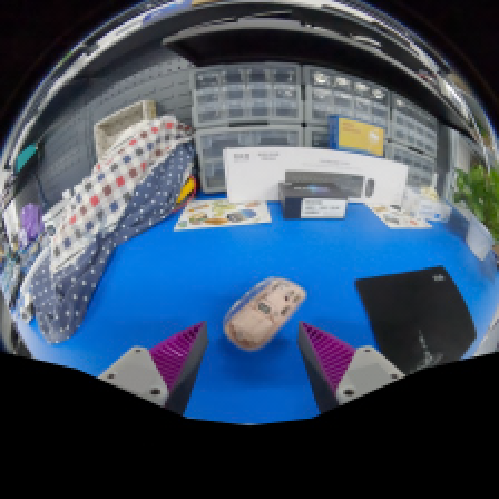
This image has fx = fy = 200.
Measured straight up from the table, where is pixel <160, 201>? Measured up from the table, pixel <160, 201> is at 2.3 inches.
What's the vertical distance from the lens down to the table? The camera is 8.0 inches above the table.
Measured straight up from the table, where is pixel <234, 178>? Pixel <234, 178> is 2.8 inches above the table.
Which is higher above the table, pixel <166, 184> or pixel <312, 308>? Of pixel <166, 184> and pixel <312, 308>, pixel <166, 184> is higher.
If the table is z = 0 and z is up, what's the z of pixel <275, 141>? Measured up from the table, pixel <275, 141> is at 6.0 inches.
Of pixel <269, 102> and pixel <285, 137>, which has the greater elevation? Of pixel <269, 102> and pixel <285, 137>, pixel <269, 102> is higher.
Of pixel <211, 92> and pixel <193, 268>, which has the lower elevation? The one that's lower is pixel <193, 268>.
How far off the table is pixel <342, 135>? Pixel <342, 135> is 7.3 inches above the table.
